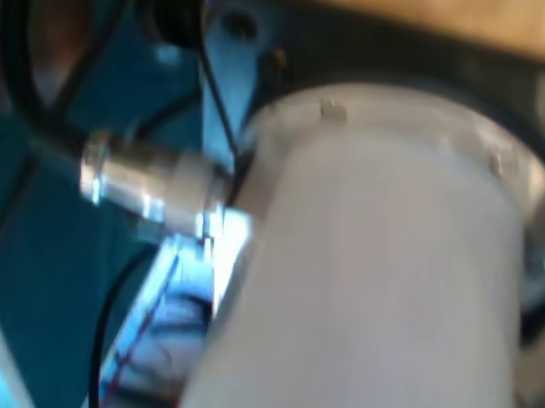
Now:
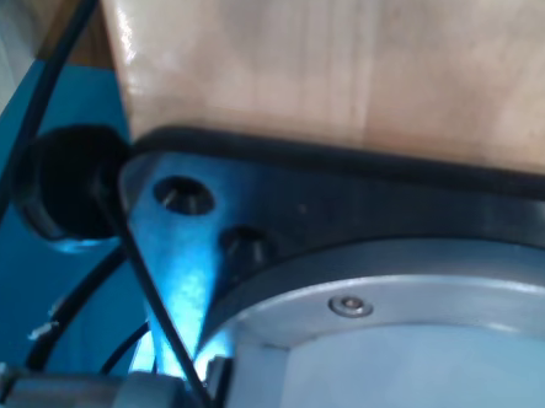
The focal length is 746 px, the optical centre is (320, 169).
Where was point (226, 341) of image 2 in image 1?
[252, 126]
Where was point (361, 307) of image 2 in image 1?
[337, 107]
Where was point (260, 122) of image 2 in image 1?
out of view
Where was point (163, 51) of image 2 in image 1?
out of view
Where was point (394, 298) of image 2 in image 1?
[357, 101]
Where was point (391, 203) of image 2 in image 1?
[363, 42]
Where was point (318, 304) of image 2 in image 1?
[311, 103]
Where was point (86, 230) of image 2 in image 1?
[176, 43]
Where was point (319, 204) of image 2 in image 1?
[320, 39]
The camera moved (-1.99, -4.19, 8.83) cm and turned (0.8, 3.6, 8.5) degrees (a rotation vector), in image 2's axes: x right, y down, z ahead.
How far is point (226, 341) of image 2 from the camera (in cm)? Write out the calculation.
Match in image 1: (252, 126)
Lens distortion: small
Without the rotation = (252, 126) rotated by (-0.8, -3.6, -8.5) degrees = (200, 150)
Shift in y = 150 - 341 = -191 px
Pixels from centre = 150 - 169 = -19 px
Depth = (focal length * move down - pixels from centre * move ahead) / shift = (746 * (-4.19) - (-19) * 8.83) / (-191) = (-3125.74 - (-167.77)) / (-191) = -2957.97 / (-191) = 15.5 cm
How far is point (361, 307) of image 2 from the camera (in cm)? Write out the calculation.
Match in image 1: (337, 107)
Lens distortion: small
Without the rotation = (337, 107) rotated by (-0.8, -3.6, -8.5) degrees = (282, 119)
Shift in y = 119 - 307 = -188 px
Pixels from centre = 119 - 169 = -50 px
Depth = (focal length * move down - pixels from centre * move ahead) / shift = (746 * (-4.19) - (-50) * 8.83) / (-188) = (-3125.74 - (-441.5)) / (-188) = -2684.24 / (-188) = 14.3 cm
